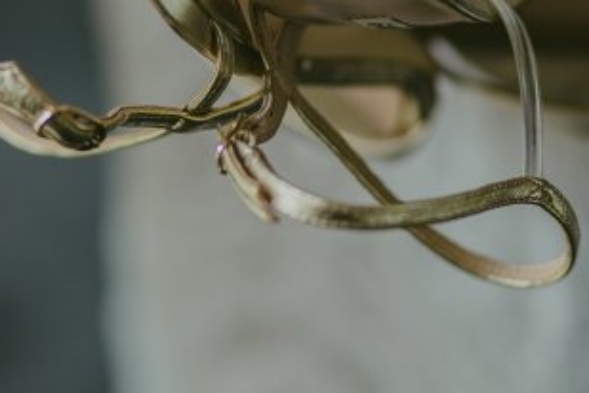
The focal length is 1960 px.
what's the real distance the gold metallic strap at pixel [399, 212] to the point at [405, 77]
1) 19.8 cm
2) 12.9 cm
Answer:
1) 19.8 cm
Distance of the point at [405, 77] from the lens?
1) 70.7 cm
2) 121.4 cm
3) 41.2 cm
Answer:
1) 70.7 cm
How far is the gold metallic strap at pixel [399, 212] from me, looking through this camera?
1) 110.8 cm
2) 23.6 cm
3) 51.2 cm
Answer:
3) 51.2 cm
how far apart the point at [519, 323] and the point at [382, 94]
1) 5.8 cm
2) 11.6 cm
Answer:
2) 11.6 cm
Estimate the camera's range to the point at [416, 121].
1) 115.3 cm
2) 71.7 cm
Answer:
2) 71.7 cm
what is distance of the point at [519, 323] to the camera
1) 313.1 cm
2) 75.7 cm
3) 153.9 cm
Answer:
2) 75.7 cm
